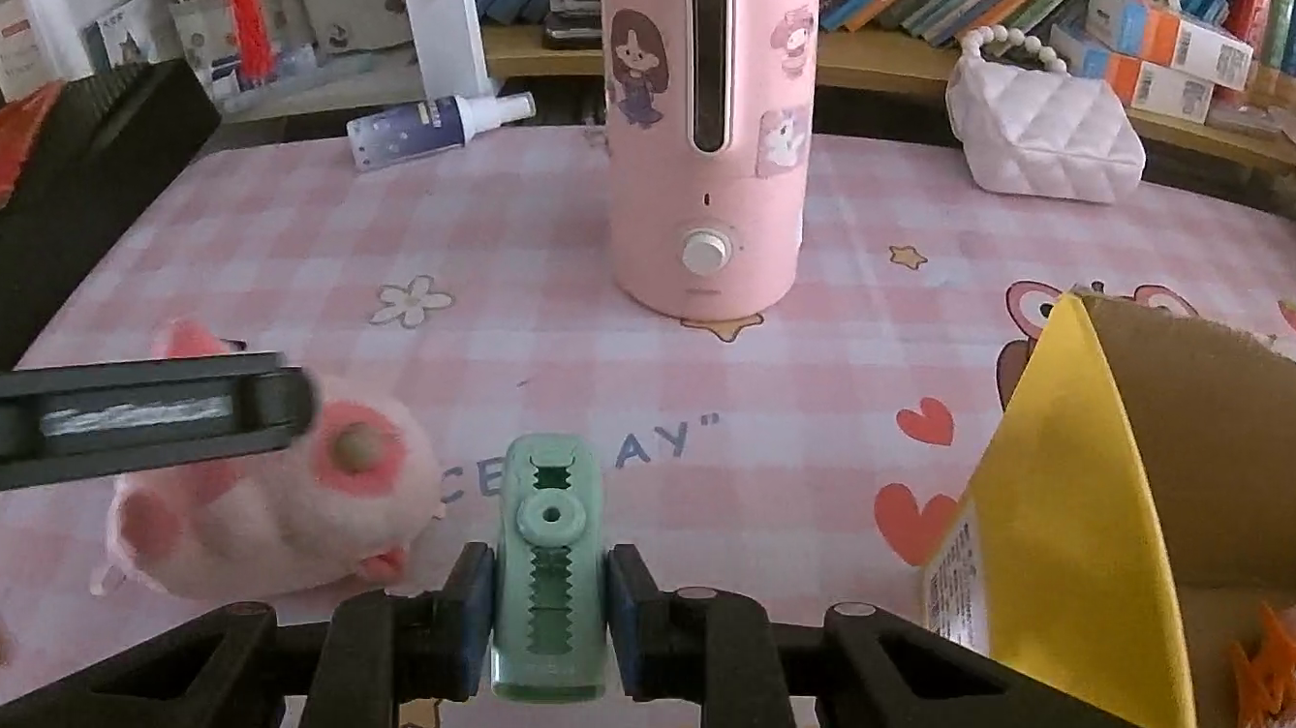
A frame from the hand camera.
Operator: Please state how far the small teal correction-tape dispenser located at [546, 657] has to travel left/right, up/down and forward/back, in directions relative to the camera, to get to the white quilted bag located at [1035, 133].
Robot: right: 11.2 inches, up: 7.6 inches and forward: 8.3 inches
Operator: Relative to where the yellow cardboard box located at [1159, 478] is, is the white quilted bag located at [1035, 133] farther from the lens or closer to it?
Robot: farther
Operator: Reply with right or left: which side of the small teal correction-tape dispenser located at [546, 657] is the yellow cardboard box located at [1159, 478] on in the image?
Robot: right
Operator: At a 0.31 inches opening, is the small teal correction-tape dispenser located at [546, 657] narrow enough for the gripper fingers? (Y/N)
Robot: N
